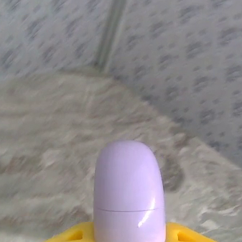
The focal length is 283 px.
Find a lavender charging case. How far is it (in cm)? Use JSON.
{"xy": [129, 215], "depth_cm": 7.1}
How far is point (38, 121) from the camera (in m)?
0.541
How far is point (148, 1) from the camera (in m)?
0.734
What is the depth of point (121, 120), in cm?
64.3
